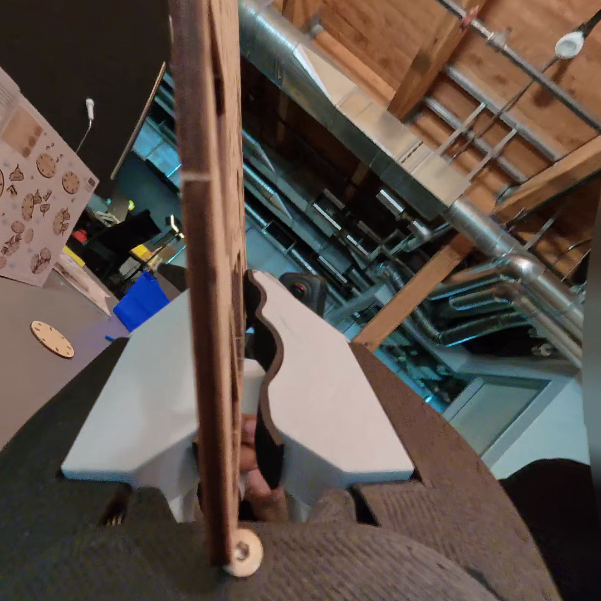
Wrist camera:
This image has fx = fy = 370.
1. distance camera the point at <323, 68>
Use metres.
~2.884 metres.
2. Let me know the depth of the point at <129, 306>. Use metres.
~0.678 metres.
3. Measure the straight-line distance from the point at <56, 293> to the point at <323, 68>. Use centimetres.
~303.1 centimetres.
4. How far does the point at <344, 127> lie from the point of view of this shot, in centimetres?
~299.5 centimetres.
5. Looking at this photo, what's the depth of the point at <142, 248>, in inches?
~166.5 inches.
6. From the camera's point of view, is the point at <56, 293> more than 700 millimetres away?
No.
